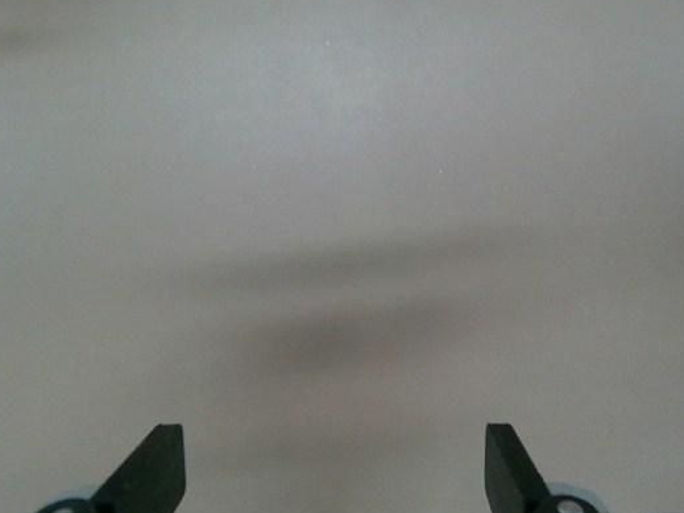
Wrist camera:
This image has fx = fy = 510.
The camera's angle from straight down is 14°.
